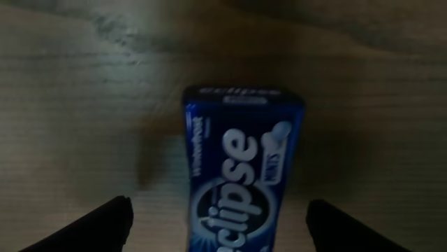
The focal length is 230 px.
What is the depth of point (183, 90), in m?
0.088
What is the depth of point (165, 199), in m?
0.108
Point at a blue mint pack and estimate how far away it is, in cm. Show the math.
Position in the image: (241, 175)
Opposite edges: (190, 169), (289, 169)
Span in the image = 289 − 190 = 99 px
Real span ≈ 3.2 cm
Distance from the camera = focal length × real span / span in the image = 230 × 3.2 / 99 = 7.4 cm
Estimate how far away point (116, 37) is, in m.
0.081
